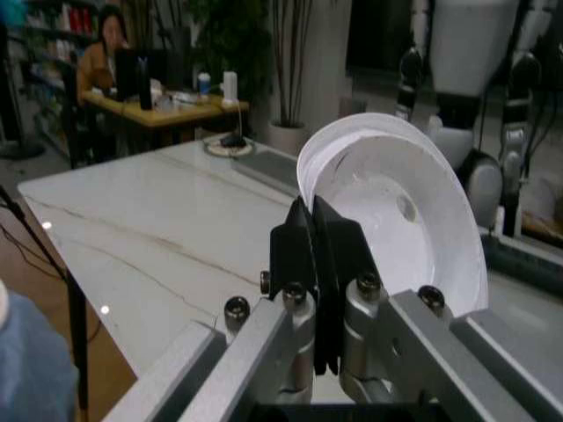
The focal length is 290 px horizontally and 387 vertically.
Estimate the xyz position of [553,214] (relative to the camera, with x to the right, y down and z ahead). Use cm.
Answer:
(173.1, 1.0, 176.8)

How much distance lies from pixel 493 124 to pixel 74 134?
2.97 m

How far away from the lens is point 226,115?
193.2 cm

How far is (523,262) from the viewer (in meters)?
0.57

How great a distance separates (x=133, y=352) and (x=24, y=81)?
4.50 m

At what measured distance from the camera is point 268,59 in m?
3.11

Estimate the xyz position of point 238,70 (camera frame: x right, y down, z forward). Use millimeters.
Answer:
(-395, -1058, 2816)

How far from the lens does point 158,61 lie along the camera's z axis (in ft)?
6.27

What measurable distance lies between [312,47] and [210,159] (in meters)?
2.10

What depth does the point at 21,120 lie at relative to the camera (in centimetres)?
344.6

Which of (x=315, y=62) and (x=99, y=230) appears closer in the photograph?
(x=99, y=230)

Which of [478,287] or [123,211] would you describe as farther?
[123,211]

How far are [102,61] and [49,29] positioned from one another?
4.840 ft

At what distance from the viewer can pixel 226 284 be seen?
54.0 centimetres

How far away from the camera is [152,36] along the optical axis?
3.69 meters

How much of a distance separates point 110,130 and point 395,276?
251.0cm

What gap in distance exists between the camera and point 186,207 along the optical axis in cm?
76.7

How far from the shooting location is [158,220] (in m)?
0.71

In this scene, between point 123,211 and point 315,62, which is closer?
point 123,211

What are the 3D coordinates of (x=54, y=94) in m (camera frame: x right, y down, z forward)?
(-2.484, -0.982, 3.109)

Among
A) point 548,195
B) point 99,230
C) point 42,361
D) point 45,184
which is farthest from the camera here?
point 548,195

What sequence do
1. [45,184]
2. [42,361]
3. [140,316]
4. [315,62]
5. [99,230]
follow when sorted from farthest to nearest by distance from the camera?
[315,62] → [45,184] → [99,230] → [140,316] → [42,361]

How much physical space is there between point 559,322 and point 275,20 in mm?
2567
